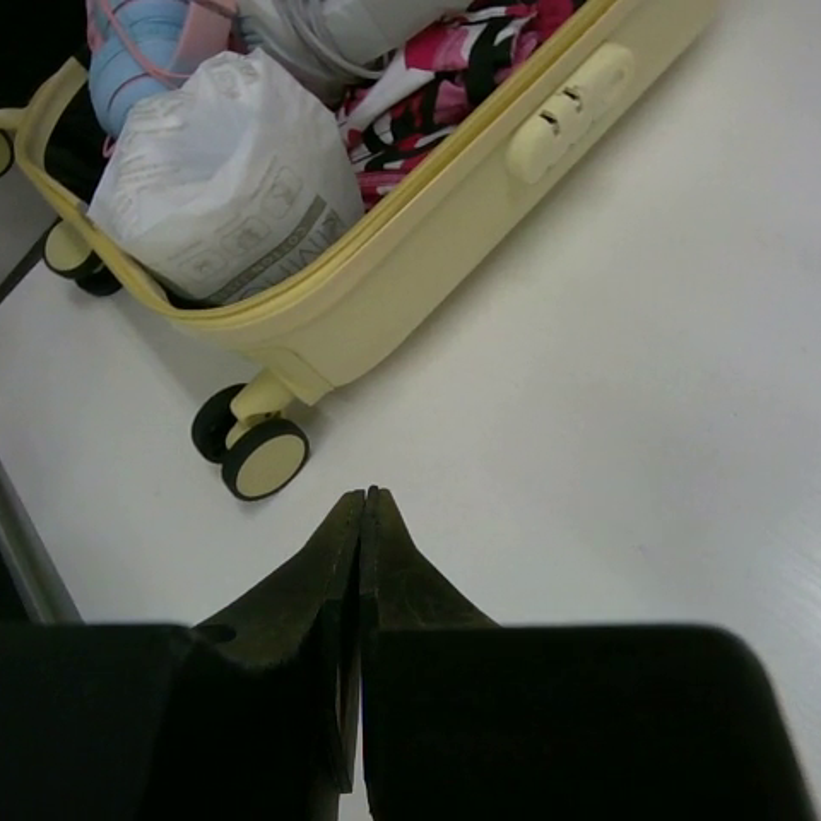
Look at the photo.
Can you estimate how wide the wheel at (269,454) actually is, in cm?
Somewhere near 5.1 cm.
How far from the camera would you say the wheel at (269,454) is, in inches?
It's 15.0 in away.
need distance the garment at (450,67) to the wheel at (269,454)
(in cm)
About 24.0 cm, straight-line.
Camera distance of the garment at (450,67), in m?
Somewhere near 0.378 m.
